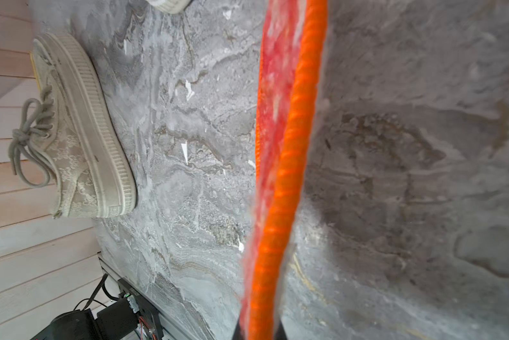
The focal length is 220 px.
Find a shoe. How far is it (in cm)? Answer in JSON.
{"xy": [65, 138], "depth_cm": 26.6}
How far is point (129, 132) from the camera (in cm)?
27.1
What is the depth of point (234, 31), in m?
0.130
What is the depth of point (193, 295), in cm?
26.0
